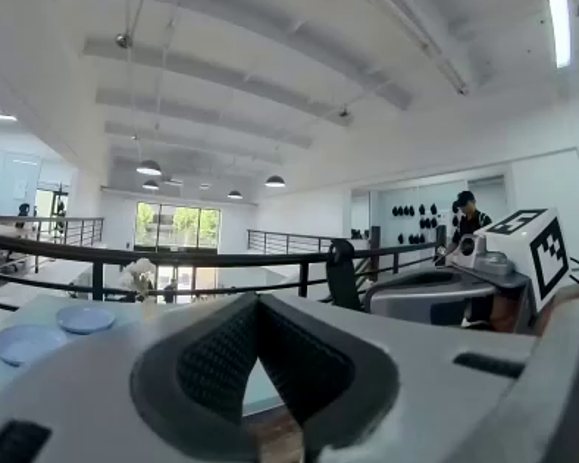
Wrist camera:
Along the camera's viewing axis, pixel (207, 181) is 624 cm out.
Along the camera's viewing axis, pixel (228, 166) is 641 cm out.
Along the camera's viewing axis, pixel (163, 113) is 388 cm out.
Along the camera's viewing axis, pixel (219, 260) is 137 cm out.
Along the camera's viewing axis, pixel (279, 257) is 164 cm out.
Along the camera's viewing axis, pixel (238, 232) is 664 cm out.
